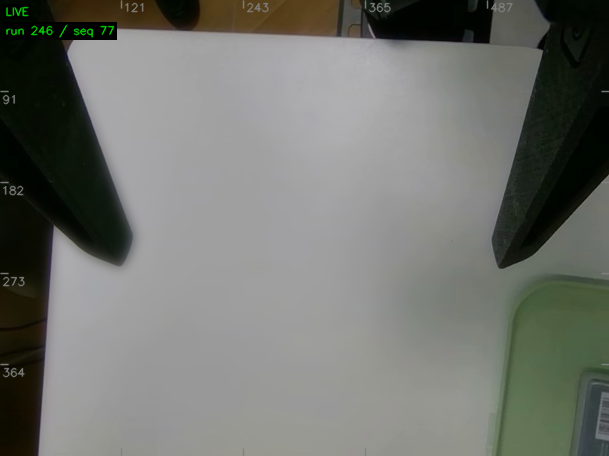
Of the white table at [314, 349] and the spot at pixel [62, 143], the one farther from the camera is the white table at [314, 349].
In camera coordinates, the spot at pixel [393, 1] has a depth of 342 millimetres.
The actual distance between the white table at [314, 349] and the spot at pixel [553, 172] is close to 329 millimetres.
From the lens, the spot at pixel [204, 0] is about 1258 millimetres away.
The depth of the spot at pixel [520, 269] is 341 millimetres.
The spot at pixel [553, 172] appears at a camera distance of 82 millimetres.
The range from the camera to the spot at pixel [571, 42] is 72 millimetres.
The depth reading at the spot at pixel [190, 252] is 418 millimetres.
